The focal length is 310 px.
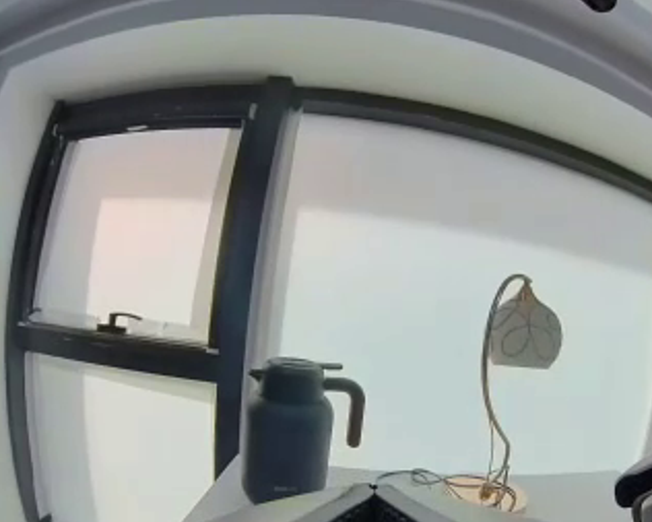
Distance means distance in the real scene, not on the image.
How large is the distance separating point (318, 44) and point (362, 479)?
1.065 m

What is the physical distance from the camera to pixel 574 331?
2.867 ft

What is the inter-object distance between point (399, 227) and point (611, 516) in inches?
35.83

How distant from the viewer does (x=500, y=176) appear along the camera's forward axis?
99.4 centimetres

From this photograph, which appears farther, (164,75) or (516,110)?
(164,75)

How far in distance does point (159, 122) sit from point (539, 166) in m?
1.323

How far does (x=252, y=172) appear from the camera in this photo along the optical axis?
3.035 ft

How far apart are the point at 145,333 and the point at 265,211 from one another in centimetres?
55.3

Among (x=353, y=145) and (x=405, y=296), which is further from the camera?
(x=353, y=145)

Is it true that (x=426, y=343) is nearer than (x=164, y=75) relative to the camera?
Yes

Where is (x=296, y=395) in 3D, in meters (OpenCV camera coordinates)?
(-0.044, 0.180, 0.398)

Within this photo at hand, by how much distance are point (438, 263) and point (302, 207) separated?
0.463 meters

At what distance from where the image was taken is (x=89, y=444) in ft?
2.972

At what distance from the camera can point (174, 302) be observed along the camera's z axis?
0.960 meters

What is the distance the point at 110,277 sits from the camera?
1.002 meters

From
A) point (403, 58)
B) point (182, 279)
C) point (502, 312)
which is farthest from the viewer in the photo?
point (182, 279)

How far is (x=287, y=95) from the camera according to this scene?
984mm

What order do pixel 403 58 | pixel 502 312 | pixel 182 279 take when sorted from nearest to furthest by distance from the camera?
1. pixel 502 312
2. pixel 403 58
3. pixel 182 279

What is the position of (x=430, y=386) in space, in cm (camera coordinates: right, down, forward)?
(32.2, 38.6, 87.4)

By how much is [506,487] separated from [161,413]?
1.013m

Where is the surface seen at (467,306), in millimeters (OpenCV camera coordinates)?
(445, 132, 914)

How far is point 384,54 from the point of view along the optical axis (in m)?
0.820

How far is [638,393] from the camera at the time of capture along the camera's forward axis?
31.63 inches
